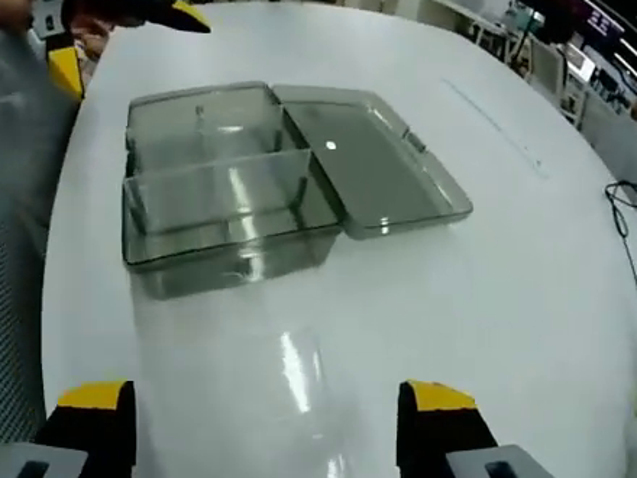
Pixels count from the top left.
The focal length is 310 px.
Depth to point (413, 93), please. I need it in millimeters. 390 millimeters
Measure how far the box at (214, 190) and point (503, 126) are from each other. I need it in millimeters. 471 millimeters
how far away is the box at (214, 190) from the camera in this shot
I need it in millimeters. 177 millimeters
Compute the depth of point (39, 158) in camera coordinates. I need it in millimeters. 197 millimeters
